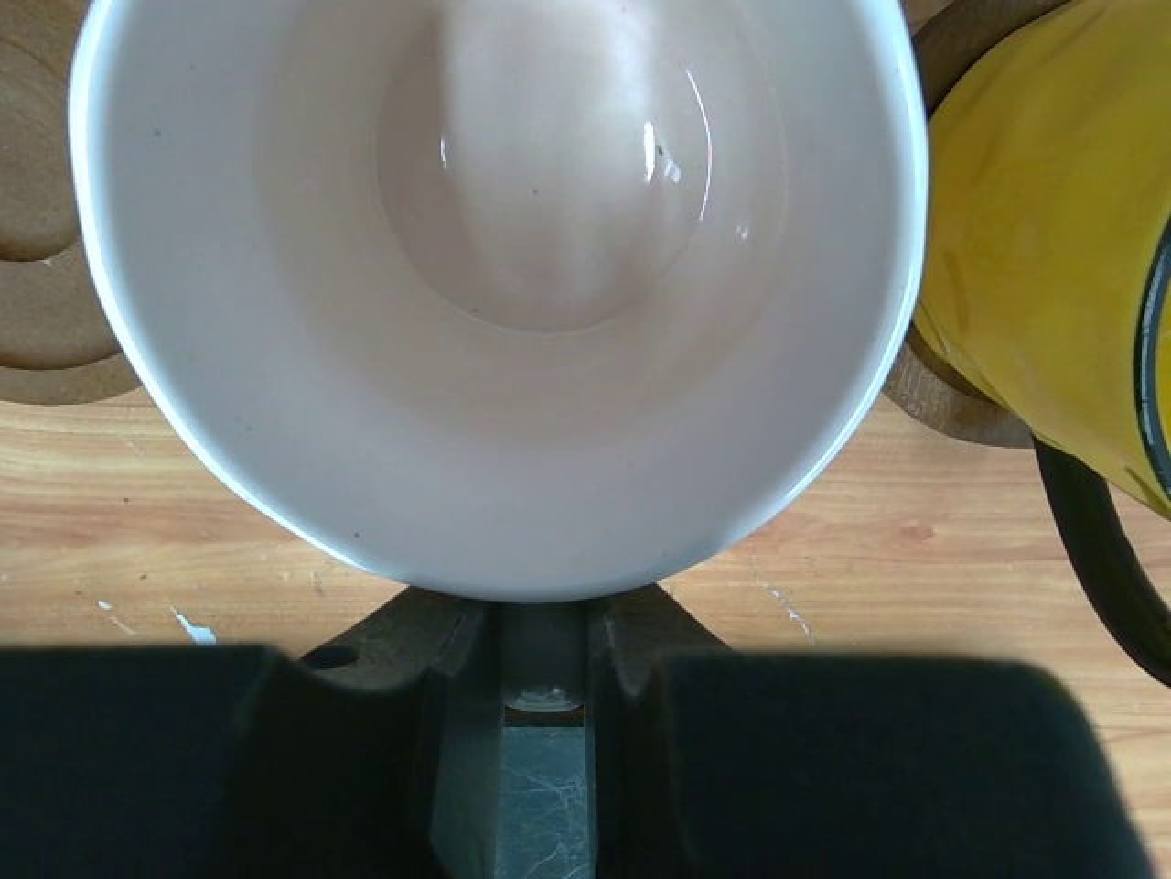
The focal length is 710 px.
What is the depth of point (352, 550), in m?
0.089
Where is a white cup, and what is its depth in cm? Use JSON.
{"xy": [518, 293], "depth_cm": 14.4}
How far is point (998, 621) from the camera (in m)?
0.211
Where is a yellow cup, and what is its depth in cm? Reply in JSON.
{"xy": [1051, 138], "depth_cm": 10.2}
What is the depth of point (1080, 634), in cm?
21.3
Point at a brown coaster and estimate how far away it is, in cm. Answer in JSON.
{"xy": [59, 347], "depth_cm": 16.9}
